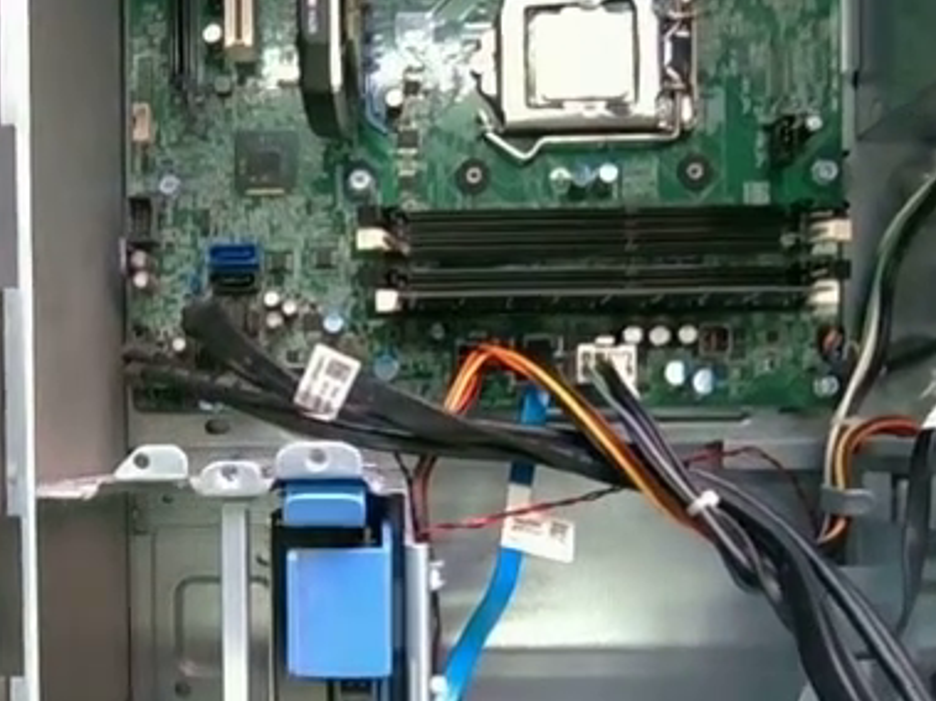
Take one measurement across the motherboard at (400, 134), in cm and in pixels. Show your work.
Real span ≈ 24.3 cm
Endpoints: (127, 134), (843, 134)
Span in pixels = 843 - 127 = 716 px
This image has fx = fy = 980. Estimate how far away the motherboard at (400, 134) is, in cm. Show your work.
Depth = focal length * real span / span in pixels = 980 * 24.3 / 716 = 33.3 cm
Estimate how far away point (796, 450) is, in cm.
33.7
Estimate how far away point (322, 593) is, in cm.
19.9
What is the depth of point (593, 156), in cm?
33.1
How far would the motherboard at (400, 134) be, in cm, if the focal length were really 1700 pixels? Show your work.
Depth = focal length * real span / span in pixels = 1700 * 24.3 / 716 = 57.7 cm
